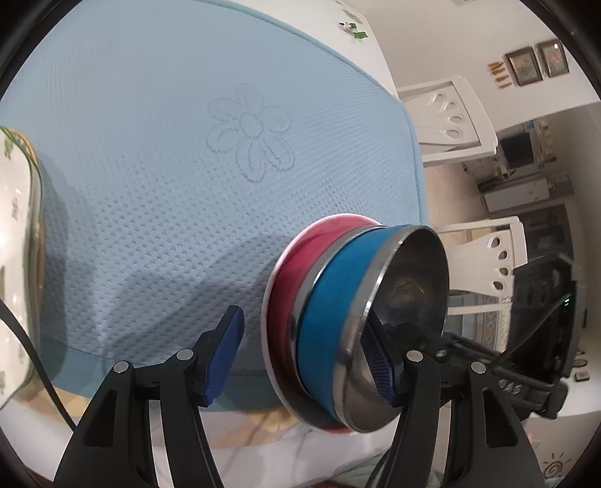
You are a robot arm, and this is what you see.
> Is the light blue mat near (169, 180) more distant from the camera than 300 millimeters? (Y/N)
N.
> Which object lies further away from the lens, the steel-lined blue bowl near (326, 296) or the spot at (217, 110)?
spot at (217, 110)
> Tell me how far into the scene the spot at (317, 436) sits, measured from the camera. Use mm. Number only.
178
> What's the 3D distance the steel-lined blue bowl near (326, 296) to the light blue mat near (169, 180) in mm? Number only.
133
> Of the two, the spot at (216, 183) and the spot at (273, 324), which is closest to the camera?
spot at (273, 324)
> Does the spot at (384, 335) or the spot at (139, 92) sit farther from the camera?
spot at (139, 92)
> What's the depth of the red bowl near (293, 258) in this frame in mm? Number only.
119
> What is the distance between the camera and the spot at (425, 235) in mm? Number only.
119
